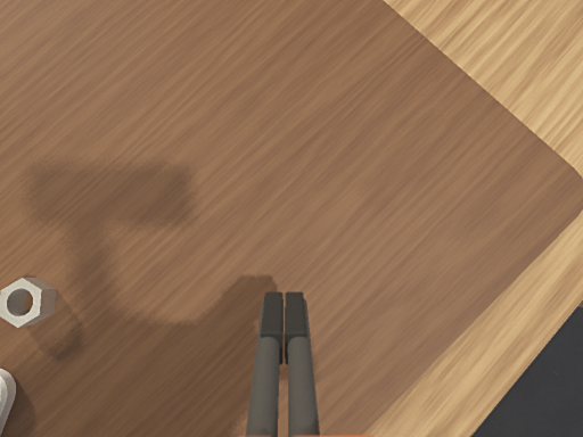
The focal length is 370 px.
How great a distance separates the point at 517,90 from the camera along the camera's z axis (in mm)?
182

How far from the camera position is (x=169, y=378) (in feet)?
0.556

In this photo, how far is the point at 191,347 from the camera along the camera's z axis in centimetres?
17.1

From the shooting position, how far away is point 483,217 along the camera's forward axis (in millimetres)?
173

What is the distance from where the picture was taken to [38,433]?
0.169 meters

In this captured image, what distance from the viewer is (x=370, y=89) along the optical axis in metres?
0.185

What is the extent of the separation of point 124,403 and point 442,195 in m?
0.177

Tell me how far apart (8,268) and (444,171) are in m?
0.218

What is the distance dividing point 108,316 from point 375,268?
12.8 centimetres

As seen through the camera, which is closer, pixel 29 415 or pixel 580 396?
pixel 29 415

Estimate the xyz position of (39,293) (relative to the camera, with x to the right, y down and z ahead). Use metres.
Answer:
(-0.115, 0.034, 0.168)

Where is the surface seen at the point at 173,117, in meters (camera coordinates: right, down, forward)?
(-0.060, -0.051, 0.188)

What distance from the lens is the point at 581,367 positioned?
59.0cm

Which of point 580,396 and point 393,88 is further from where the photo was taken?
point 580,396

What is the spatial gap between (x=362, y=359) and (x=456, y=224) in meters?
0.076

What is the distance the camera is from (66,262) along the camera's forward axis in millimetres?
179
